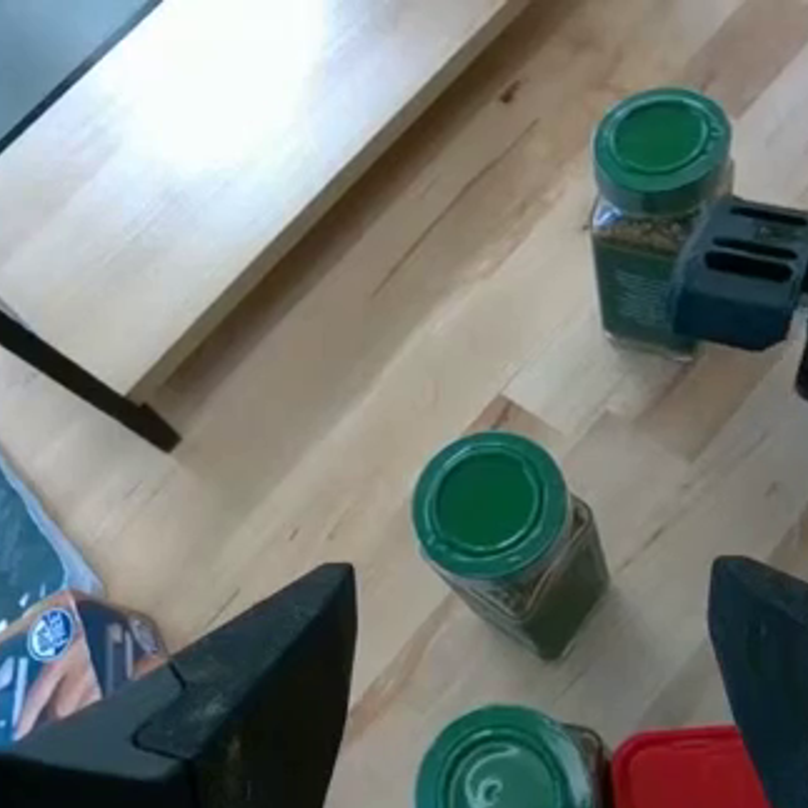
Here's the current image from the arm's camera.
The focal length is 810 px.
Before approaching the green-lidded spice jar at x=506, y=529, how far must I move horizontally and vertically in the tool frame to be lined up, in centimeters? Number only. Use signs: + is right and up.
0.5, -4.0
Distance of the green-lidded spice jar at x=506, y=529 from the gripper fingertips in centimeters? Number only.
11.4
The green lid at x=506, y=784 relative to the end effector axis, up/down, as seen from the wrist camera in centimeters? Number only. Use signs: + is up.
-8.7
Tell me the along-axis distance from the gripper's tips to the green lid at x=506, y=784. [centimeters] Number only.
6.1
